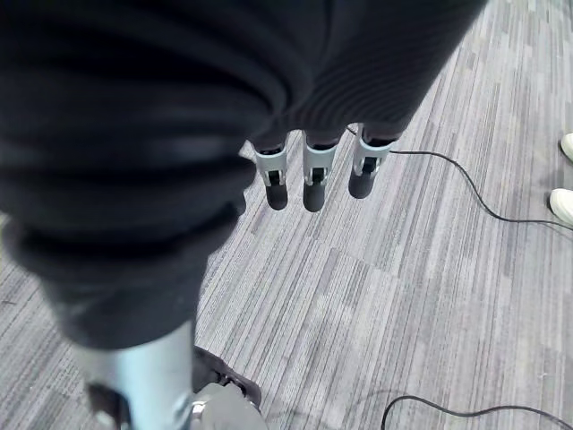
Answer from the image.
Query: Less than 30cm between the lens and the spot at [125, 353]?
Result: yes
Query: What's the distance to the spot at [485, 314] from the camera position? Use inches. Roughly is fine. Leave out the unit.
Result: 29
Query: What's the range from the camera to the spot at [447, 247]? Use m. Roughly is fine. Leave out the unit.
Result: 0.79
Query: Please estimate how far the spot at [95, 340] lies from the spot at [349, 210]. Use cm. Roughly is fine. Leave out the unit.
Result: 76
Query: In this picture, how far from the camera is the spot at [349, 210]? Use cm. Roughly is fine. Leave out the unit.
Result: 79
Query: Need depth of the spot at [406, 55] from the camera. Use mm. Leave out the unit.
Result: 66
